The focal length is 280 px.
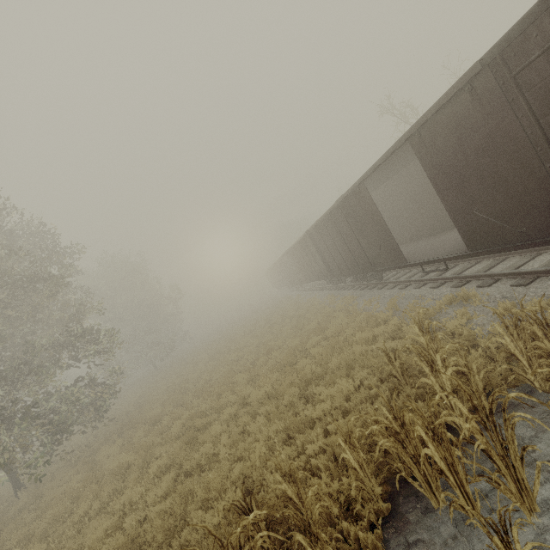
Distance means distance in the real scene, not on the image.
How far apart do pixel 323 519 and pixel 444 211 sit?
11.7 meters

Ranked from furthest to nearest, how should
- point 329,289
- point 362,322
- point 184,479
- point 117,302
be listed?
point 117,302 → point 329,289 → point 362,322 → point 184,479

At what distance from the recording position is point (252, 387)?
416 inches

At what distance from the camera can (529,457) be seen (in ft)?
12.7

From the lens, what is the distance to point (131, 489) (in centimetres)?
790

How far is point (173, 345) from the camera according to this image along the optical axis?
3491 centimetres

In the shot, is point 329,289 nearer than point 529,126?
No

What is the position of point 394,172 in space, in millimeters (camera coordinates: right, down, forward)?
(5589, -4788, 12820)

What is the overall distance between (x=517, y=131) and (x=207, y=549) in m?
9.28

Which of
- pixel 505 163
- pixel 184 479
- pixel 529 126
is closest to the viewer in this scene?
pixel 529 126

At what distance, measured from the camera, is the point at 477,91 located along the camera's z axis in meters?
5.21

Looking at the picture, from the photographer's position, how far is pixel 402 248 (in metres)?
13.9

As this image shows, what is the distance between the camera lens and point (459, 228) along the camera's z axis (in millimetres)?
7145

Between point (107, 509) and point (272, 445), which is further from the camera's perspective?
point (107, 509)

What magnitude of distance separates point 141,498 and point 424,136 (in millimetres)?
12203

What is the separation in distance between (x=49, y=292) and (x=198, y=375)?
10.1 m

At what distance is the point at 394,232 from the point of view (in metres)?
15.5

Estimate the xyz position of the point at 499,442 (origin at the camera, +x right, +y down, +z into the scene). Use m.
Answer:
(2.59, 1.93, 3.17)

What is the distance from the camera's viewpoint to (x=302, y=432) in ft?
21.9

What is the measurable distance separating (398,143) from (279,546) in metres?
8.81

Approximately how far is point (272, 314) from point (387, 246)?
19.7 metres
